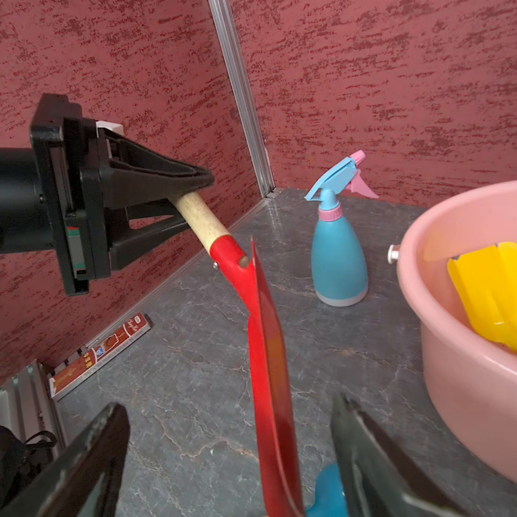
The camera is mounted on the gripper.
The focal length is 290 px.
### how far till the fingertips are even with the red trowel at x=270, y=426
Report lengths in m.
0.011

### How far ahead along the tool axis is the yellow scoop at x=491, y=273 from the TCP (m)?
0.193

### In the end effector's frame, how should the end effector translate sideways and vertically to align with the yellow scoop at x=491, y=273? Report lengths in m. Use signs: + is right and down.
[+0.267, +0.061]

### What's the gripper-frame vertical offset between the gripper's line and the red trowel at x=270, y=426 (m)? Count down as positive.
+0.020

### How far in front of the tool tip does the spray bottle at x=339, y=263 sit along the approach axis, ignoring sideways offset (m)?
0.306

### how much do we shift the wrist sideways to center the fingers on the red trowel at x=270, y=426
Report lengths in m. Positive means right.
+0.017

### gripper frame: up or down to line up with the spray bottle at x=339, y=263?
down

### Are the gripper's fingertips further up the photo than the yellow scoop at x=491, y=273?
no

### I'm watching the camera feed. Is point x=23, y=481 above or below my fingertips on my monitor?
below

